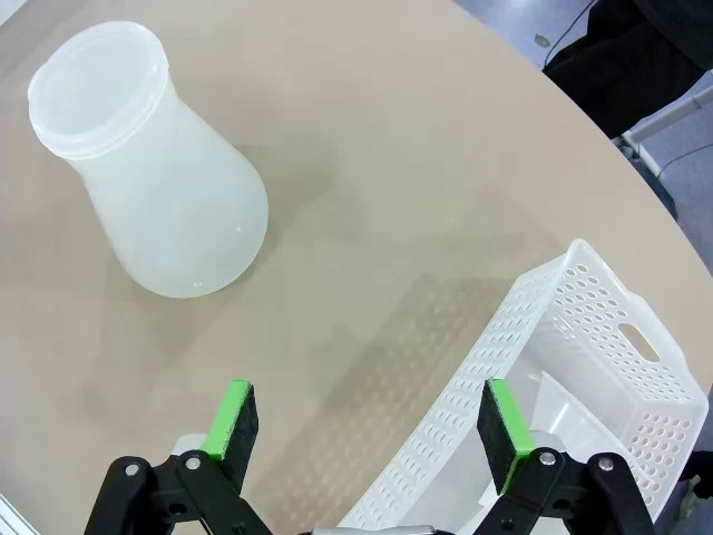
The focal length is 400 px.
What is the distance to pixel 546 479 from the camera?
0.266ft

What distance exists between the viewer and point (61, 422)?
21.8cm

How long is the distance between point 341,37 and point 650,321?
32.3 centimetres

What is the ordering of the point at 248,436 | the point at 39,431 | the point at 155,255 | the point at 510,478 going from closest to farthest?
the point at 510,478 < the point at 248,436 < the point at 155,255 < the point at 39,431

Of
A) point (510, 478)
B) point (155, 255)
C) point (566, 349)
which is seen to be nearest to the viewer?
point (510, 478)

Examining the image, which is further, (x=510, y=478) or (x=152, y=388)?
(x=152, y=388)

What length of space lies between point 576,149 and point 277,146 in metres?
0.258

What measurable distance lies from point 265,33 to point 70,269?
0.233m

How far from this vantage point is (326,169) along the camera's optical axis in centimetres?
27.4

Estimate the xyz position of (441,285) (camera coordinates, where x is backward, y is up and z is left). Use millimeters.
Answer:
(-278, -9, -58)

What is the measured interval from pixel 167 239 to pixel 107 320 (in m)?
0.108

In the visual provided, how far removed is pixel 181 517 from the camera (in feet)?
0.279

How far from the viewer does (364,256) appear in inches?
10.65

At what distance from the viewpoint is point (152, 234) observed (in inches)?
6.70

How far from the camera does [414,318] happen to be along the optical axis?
27.1 centimetres

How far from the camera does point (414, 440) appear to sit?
245mm

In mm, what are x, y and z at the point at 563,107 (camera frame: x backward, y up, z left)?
(-319, 154, -191)

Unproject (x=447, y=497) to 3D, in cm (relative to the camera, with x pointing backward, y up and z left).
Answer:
(-25.9, -16.4, -6.5)

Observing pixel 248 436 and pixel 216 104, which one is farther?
pixel 216 104

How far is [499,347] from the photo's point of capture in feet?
0.750

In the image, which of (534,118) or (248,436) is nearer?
(248,436)

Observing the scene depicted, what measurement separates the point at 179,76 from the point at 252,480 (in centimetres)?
29.9
